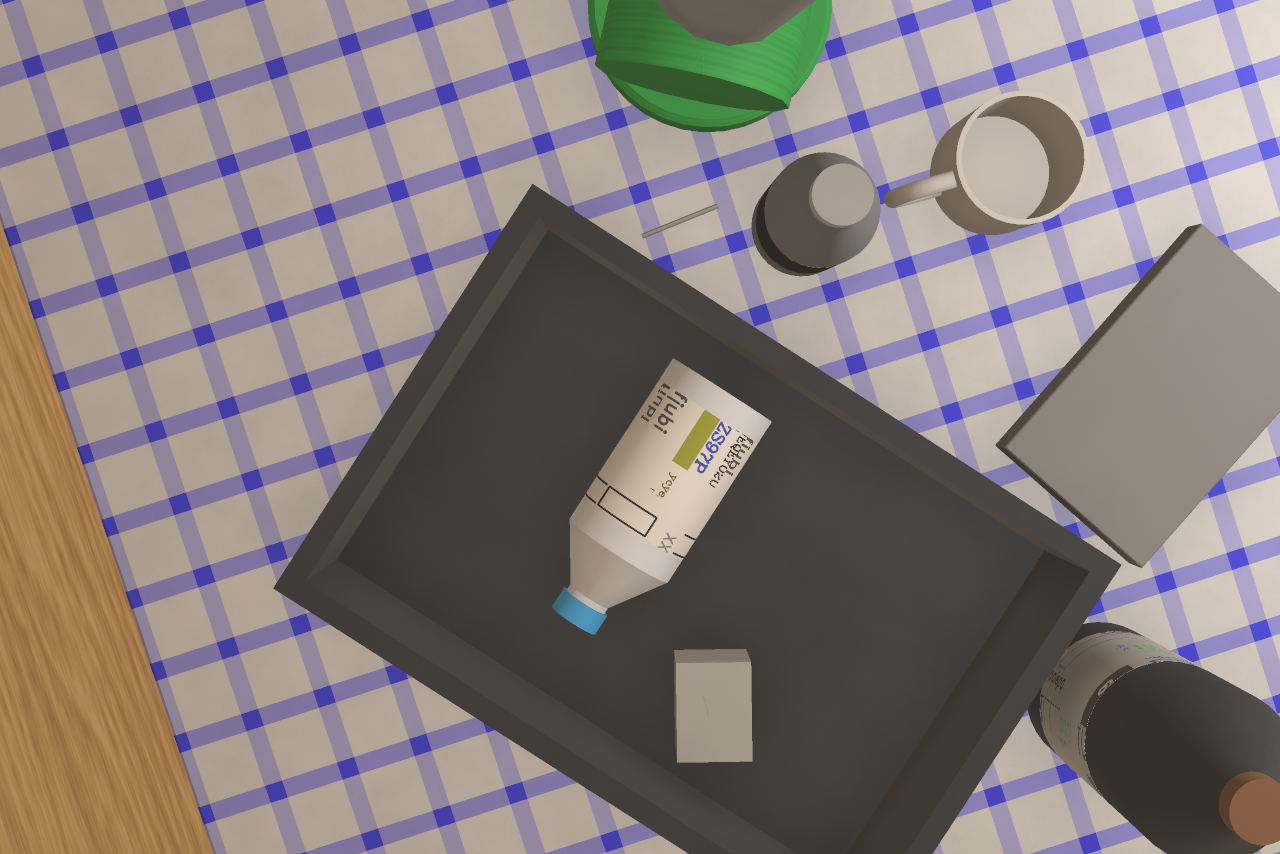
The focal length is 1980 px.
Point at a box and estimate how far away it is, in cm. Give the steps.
Pixel: (1158, 397)
Edge pixels: (1067, 507), (1266, 282)
Size in pixels = √((1266 - 1067)² + (507 - 282)²) = 300 px
Actual size ≈ 17.6 cm
Distance = focal length · actual size / size in pixels = 1980 · 17.6 / 300 = 116.2 cm
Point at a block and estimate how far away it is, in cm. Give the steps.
Pixel: (713, 705)
Edge pixels: (712, 649), (713, 761)
Size in pixels = √((713 - 712)² + (761 - 649)²) = 112 px
Actual size ≈ 6.5 cm
Distance = focal length · actual size / size in pixels = 1980 · 6.5 / 112 = 114.9 cm
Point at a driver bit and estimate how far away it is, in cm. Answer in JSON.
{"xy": [680, 220], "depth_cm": 118.6}
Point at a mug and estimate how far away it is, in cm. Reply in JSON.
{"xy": [1005, 165], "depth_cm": 118.5}
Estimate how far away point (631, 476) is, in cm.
112.8
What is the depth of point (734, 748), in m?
1.15
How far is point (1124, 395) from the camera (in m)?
1.16
